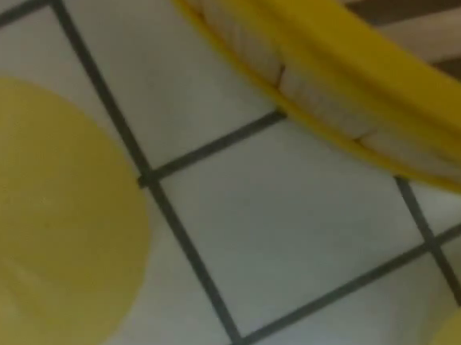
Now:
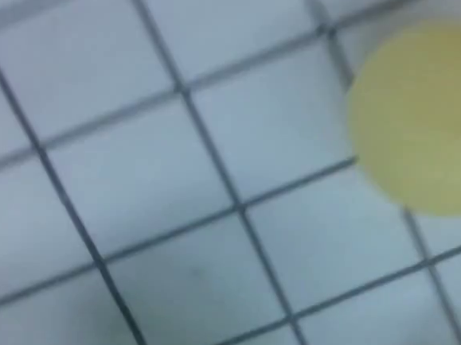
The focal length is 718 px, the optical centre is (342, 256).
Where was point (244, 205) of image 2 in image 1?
out of view
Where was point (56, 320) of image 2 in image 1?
out of view
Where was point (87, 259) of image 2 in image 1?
out of view
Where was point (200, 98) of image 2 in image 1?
out of view
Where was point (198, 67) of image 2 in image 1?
out of view
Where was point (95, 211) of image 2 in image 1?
out of view
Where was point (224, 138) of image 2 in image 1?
out of view
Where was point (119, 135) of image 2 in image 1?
out of view
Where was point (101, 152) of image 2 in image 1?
out of view
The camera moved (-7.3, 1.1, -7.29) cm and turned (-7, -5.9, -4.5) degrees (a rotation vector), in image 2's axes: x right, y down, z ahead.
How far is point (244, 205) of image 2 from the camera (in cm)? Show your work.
Same point in image 1: out of view, so can't triangulate
Estimated depth ~ 23.2 cm
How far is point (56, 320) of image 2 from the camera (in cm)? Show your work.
Same point in image 1: out of view, so can't triangulate
Estimated depth ~ 23.6 cm
